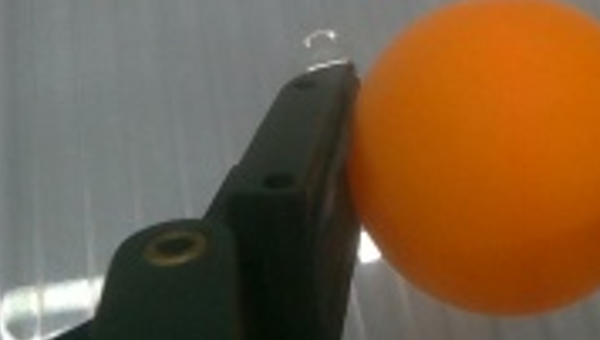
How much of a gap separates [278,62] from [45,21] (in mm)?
59

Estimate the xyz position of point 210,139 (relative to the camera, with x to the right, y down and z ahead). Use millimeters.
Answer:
(-20, -8, 178)

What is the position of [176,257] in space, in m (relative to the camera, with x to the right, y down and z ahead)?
(-0.011, 0.008, 0.072)

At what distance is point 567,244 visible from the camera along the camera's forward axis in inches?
2.87

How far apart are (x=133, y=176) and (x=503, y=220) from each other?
120mm

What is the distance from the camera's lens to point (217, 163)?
0.578 feet

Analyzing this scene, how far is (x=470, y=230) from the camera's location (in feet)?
0.243

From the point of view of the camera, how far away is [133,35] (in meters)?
0.188

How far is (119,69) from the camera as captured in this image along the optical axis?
186 millimetres

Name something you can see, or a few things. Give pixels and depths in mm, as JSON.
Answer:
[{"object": "orange ball", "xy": [507, 153], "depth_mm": 68}]

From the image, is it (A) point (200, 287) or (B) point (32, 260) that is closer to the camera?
(A) point (200, 287)

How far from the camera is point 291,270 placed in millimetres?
75

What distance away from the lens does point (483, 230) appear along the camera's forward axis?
0.073 metres

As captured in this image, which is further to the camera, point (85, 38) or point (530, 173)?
point (85, 38)

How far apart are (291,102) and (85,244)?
0.311ft

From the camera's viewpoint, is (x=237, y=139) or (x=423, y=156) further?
(x=237, y=139)

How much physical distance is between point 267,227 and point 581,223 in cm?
3.1

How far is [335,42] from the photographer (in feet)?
0.600
